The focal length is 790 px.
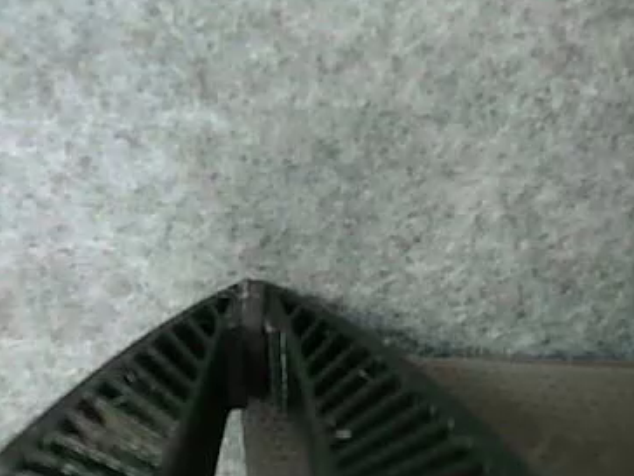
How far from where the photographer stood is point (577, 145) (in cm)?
11.1

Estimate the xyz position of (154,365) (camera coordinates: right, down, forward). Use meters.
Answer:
(-0.021, 0.016, 0.102)

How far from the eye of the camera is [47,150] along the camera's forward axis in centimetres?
10.9

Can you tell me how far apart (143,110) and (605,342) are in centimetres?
7.5

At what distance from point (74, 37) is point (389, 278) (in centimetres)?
5.6

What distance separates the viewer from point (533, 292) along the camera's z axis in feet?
0.39

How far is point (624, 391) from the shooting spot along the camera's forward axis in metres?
0.12

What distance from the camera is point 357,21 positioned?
10.5cm

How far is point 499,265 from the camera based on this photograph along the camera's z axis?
116 mm

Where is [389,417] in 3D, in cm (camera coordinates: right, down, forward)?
(0.8, 2.1, 9.5)

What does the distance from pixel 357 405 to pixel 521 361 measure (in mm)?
33

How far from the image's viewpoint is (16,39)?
10.4cm

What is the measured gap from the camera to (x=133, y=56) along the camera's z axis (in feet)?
0.35

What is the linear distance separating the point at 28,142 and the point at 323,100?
0.136ft

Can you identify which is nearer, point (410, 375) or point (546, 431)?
point (410, 375)

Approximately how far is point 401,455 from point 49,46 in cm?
6.9

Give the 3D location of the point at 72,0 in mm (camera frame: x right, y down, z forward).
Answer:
(-33, -32, 103)

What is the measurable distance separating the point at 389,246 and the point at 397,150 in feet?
0.05

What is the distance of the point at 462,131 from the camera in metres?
0.11
